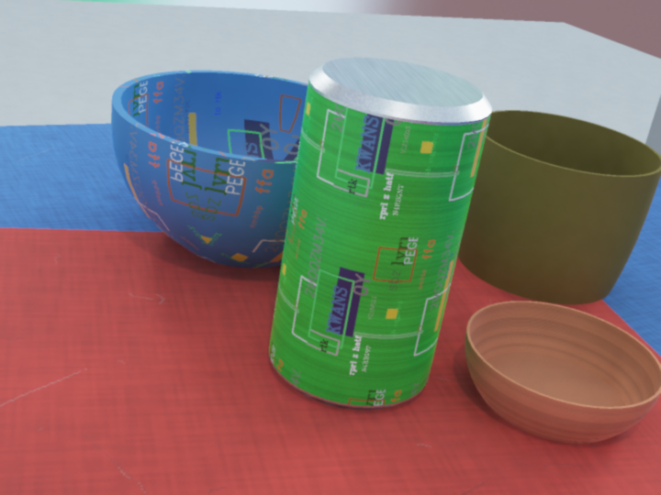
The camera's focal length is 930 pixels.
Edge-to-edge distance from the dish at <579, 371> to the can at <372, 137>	0.5 inches
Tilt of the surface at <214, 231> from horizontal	61 deg
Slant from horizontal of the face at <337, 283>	90 deg
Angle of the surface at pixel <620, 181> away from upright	1 deg
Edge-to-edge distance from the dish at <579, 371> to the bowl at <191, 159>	2.9 inches
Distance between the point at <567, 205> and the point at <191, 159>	7.0 inches
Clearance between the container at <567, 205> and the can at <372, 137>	3.3 inches
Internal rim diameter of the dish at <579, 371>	3.1 inches
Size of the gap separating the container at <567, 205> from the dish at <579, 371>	1.8 inches
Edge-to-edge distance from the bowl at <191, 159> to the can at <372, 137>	0.8 inches
